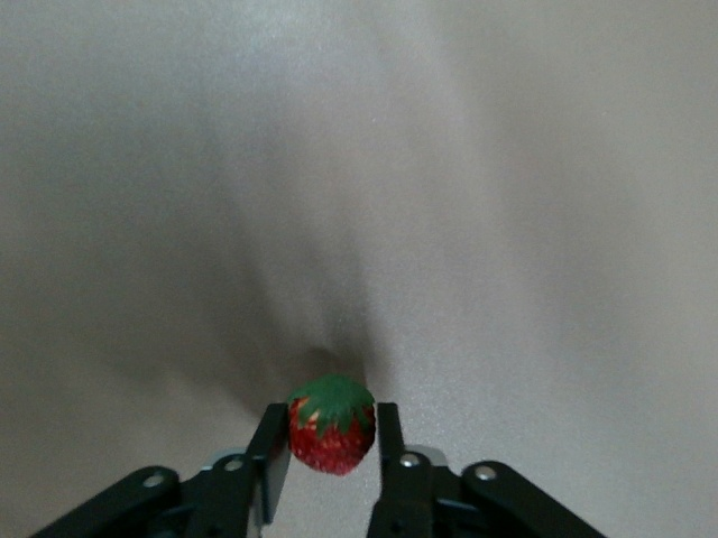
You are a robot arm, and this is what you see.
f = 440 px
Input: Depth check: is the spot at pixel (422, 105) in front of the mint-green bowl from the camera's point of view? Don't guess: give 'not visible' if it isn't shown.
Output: not visible
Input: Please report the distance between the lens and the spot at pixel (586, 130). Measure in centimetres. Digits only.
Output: 18.9
